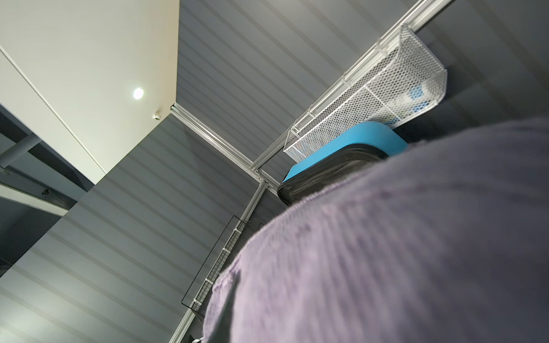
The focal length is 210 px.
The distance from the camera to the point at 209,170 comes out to 97.7 centimeters.
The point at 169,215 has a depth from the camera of 85.5 centimeters.
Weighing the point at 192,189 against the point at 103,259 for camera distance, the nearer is the point at 103,259.
